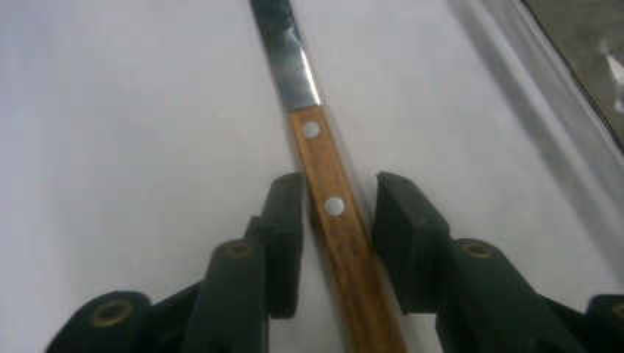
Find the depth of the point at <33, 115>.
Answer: approx. 125 millimetres
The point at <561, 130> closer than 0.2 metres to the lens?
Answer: yes
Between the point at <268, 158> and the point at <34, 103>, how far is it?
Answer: approx. 97 millimetres
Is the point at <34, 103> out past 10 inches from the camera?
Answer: no
